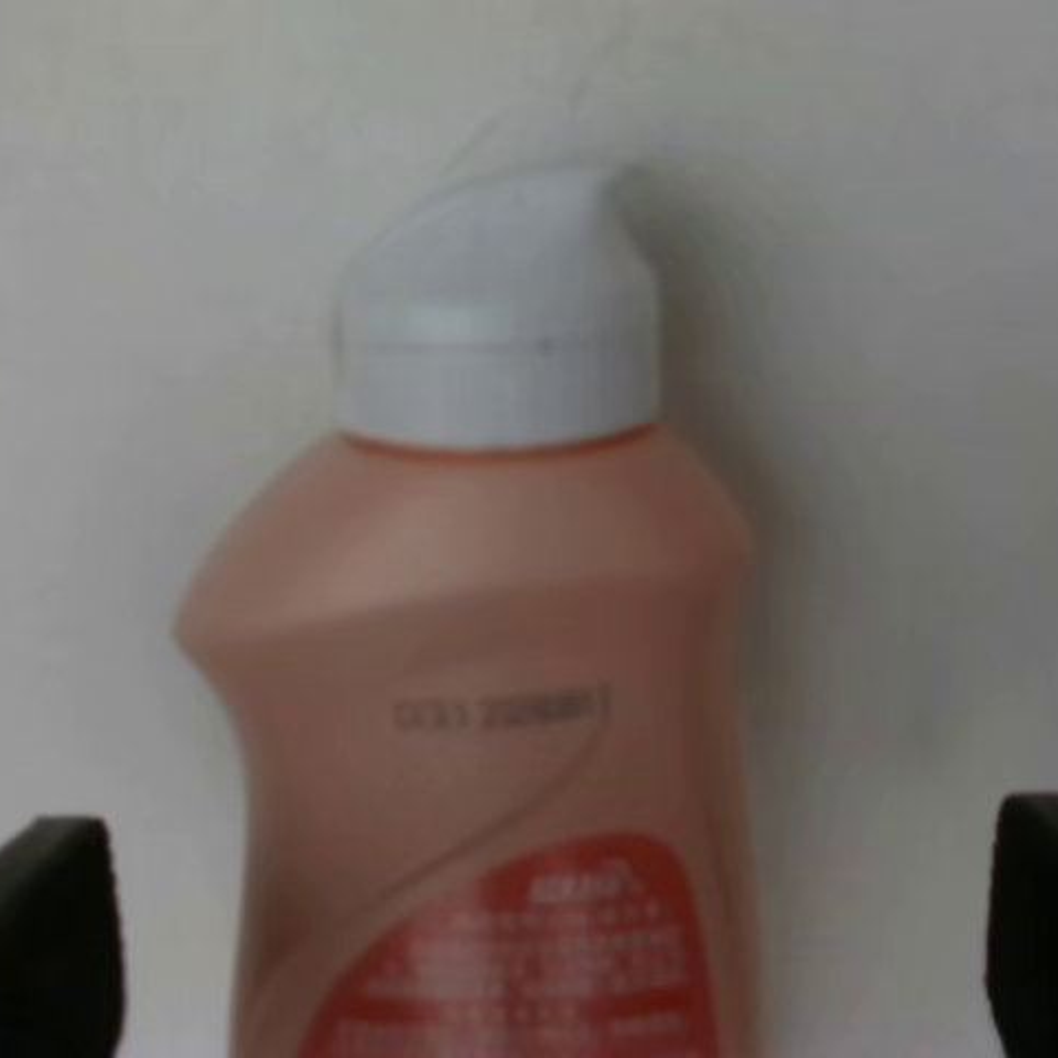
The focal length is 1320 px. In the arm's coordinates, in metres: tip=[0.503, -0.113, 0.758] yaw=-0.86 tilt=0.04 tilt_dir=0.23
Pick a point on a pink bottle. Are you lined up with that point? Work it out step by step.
Pink bottle: pixel (490, 730)
Spot straight below the gripper: (561, 879)
Gap right in the picture: about -0.006 m
Gap up in the picture: about 0.016 m
Picture right, in the arm's axes = (cos(yaw), sin(yaw)) = (cos(-0.86), sin(-0.86)) = (0.652, -0.758)
Picture up, in the arm's axes = (-sin(yaw), cos(yaw)) = (0.758, 0.652)
Move = gap right * picture right + gap up * picture up = -0.006 * (0.652, -0.758) + 0.016 * (0.758, 0.652) = (0.008, 0.015) m
New position = tip + move = (0.503, -0.113) + (0.008, 0.015) = (0.511, -0.098) m
Length of the move = sqrt(0.008^2 + 0.015^2) = 0.017 m
Lined up (within 0.02 m)? 0.017 < 0.02, so yes
